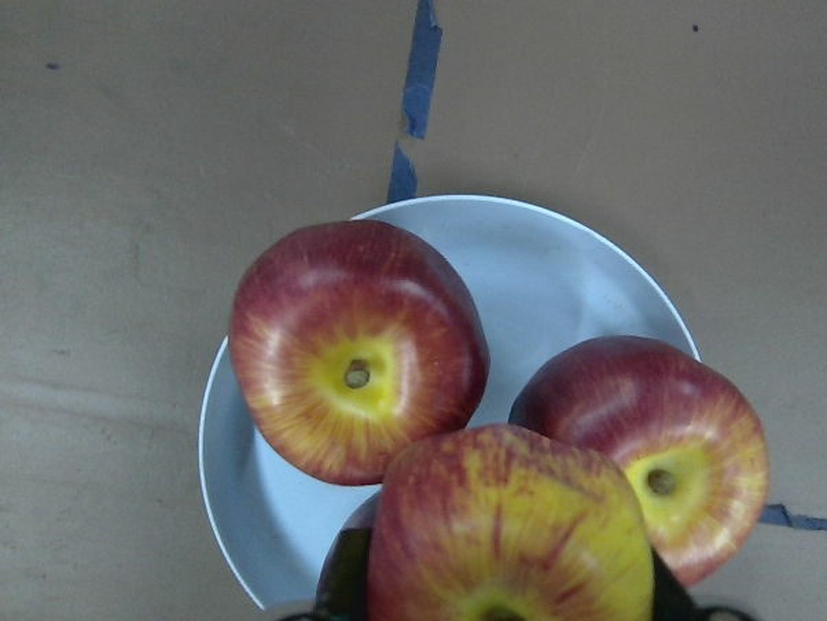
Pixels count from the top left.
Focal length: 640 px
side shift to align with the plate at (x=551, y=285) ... right 3 centimetres
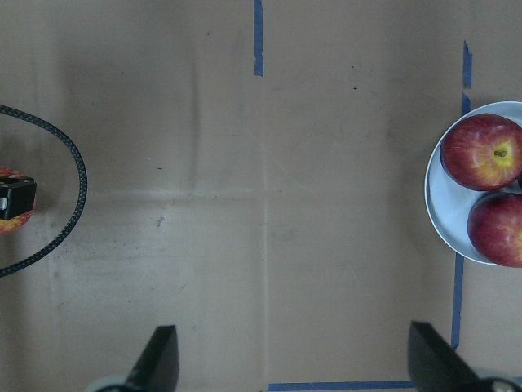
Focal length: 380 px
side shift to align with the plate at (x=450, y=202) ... right 20 centimetres
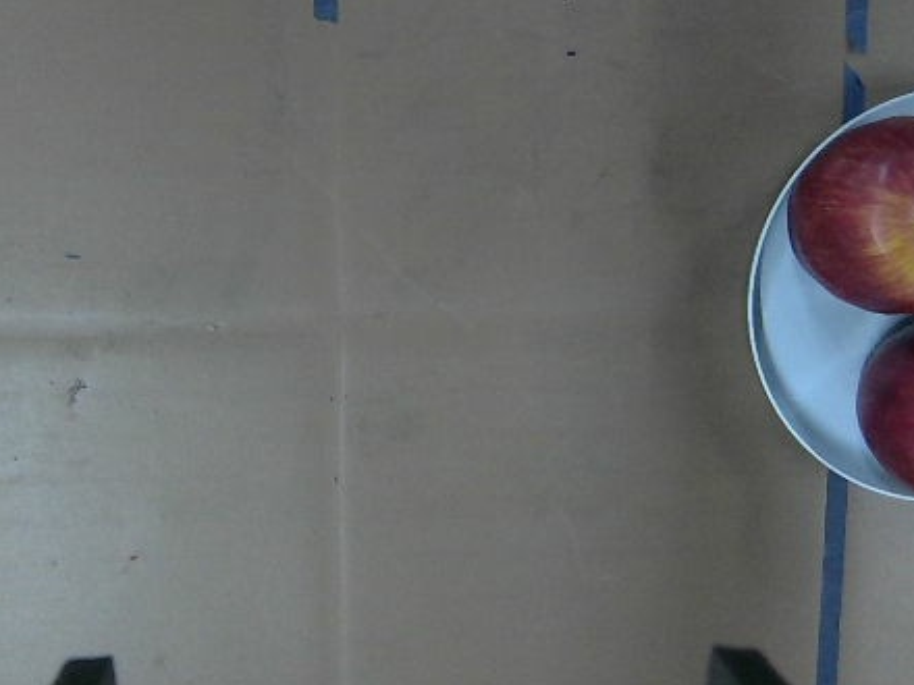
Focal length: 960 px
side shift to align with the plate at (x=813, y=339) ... right 20 centimetres
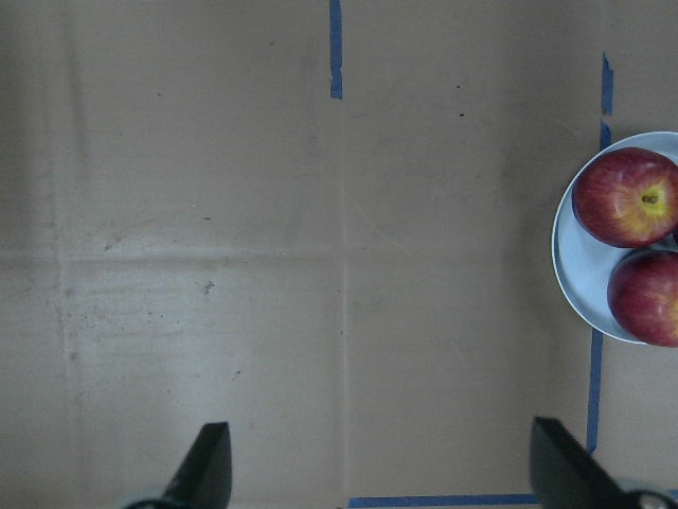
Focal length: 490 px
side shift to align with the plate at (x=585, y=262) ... right 20 centimetres
